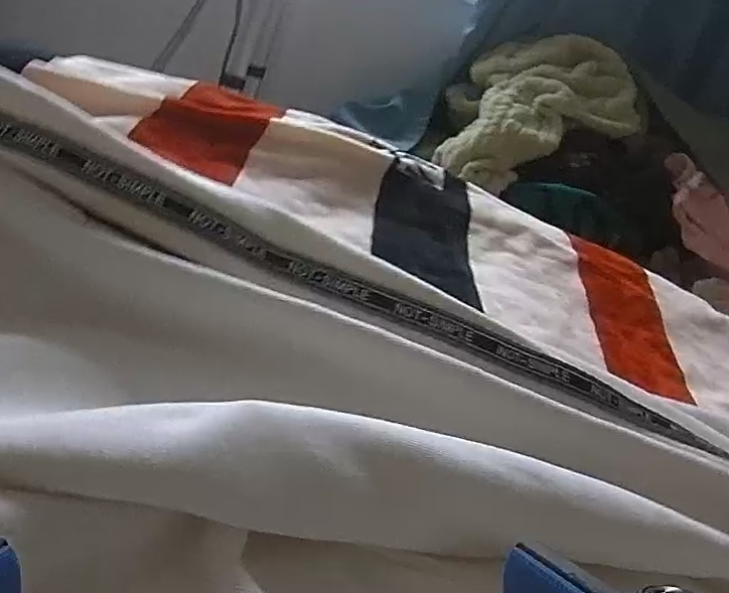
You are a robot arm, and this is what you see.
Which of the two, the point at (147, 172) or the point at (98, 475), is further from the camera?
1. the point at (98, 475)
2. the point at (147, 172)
2. the point at (147, 172)
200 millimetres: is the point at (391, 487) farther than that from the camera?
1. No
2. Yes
2. Yes
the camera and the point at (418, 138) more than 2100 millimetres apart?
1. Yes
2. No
2. No
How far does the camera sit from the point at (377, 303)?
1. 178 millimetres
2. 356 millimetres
2. 356 millimetres
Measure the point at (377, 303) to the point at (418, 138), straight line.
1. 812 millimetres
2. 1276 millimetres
2. 1276 millimetres
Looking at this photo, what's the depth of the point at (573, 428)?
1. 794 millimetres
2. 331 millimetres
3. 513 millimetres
2. 331 millimetres
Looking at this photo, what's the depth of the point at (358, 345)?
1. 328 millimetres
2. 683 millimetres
1. 328 millimetres
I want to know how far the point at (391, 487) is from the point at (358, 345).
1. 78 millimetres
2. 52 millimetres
1. 78 millimetres
